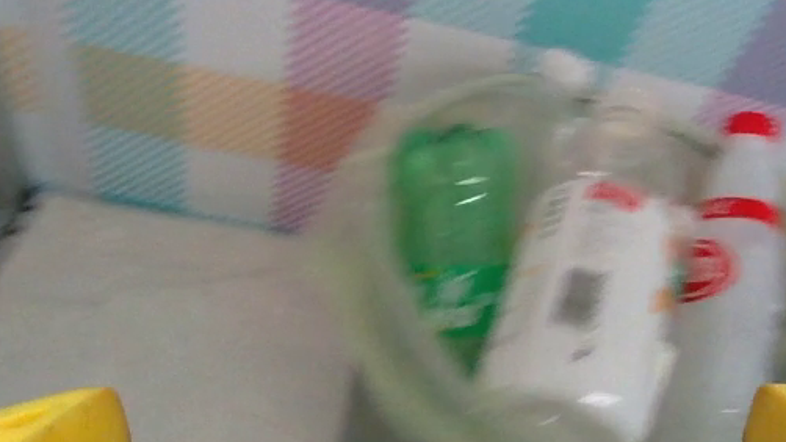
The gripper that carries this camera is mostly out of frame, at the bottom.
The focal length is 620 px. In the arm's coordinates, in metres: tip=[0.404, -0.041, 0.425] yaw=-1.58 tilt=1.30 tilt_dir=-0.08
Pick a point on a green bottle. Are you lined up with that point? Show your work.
Green bottle: pixel (451, 210)
Where the gripper would land if lowered vertically: below the picture
Gap right in the picture ≈ 0.037 m
Gap up in the picture ≈ 0.160 m
Picture right, in the arm's axes = (cos(yaw), sin(yaw)) = (cos(-1.58), sin(-1.58)) = (-0.009, -1.000)
Picture up, in the arm's axes = (-sin(yaw), cos(yaw)) = (1.000, -0.009)
Move = gap right * picture right + gap up * picture up = 0.037 * (-0.009, -1.000) + 0.160 * (1.000, -0.009) = (0.160, -0.038) m
Goal = tip + move = (0.404, -0.041) + (0.160, -0.038) = (0.564, -0.079) m
Distance to move = sqrt(0.160^2 + (-0.038)^2) = 0.164 m
Lined up (within 0.02 m)? 0.164 >= 0.02, so no
